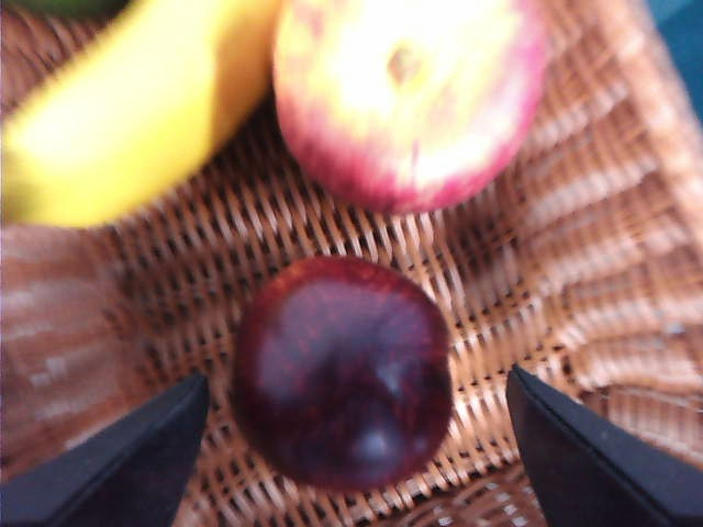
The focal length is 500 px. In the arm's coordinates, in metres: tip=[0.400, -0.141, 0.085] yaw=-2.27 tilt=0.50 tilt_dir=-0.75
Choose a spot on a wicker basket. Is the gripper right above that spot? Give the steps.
Wicker basket: pixel (565, 273)
Where the gripper would land: (363, 384)
Offset right in the image ≈ 0.067 m
Offset up in the image ≈ 0.032 m
Image right, in the arm's axes = (cos(yaw), sin(yaw)) = (cos(-2.27), sin(-2.27)) = (-0.644, -0.765)
Image up, in the arm's axes = (-sin(yaw), cos(yaw)) = (0.765, -0.644)
Move = offset right · image right + offset up · image up = 0.067 · (-0.644, -0.765) + 0.032 · (0.765, -0.644) = (-0.019, -0.072) m
Goal = tip + move = (0.400, -0.141) + (-0.019, -0.072) = (0.381, -0.213) m
Length of the move = √((-0.019)² + (-0.072)²) = 0.074 m
Lined up (within 0.02 m)? 0.074 ≥ 0.02, so no
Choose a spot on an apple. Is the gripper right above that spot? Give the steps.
Apple: pixel (409, 98)
Where the gripper would land: (363, 384)
Offset right in the image ≈ 0.011 m
Offset up in the image ≈ 0.066 m
Image right, in the arm's axes = (cos(yaw), sin(yaw)) = (cos(-2.27), sin(-2.27)) = (-0.644, -0.765)
Image up, in the arm's axes = (-sin(yaw), cos(yaw)) = (0.765, -0.644)
Move = offset right · image right + offset up · image up = 0.011 · (-0.644, -0.765) + 0.066 · (0.765, -0.644) = (0.043, -0.051) m
Goal = tip + move = (0.400, -0.141) + (0.043, -0.051) = (0.443, -0.192) m
Length of the move = √(0.043² + (-0.051)²) = 0.067 m
Lined up (within 0.02 m)? 0.067 ≥ 0.02, so no
